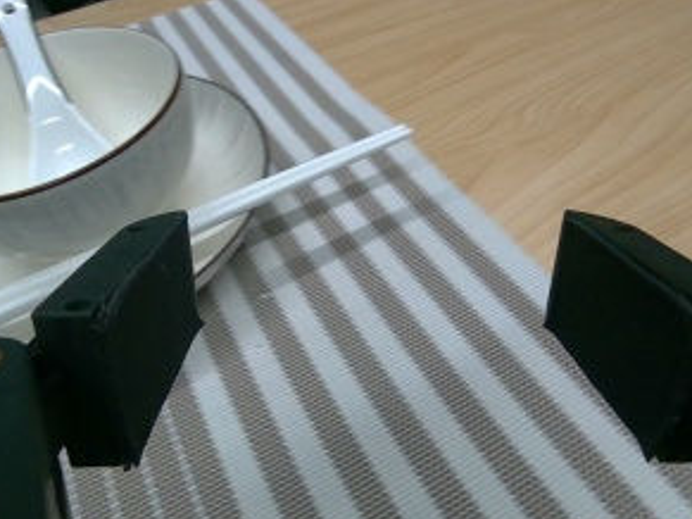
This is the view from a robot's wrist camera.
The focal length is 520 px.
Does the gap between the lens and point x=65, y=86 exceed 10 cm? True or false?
true
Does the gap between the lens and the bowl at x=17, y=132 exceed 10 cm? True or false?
true
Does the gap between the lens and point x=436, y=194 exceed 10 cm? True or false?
true
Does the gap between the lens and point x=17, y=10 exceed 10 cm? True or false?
true
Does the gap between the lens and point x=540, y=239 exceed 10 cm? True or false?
true
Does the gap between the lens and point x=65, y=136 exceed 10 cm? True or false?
true
